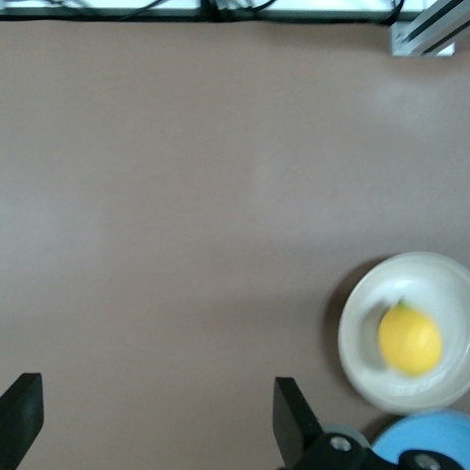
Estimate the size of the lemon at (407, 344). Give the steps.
Actual size ≈ 7.3 cm
Endpoints: (394, 368), (424, 314)
Size in the image = √((424 - 394)² + (368 - 314)²) = 62 px
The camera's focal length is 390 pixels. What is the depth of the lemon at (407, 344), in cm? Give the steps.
Distance = focal length × actual size / size in the image = 390 × 7.3 / 62 = 45.9 cm
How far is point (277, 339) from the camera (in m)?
0.496
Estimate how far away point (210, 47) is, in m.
0.486
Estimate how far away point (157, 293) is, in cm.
48.4
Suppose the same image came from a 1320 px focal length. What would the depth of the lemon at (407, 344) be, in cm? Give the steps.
Distance = focal length × actual size / size in the image = 1320 × 7.3 / 62 = 155.4 cm
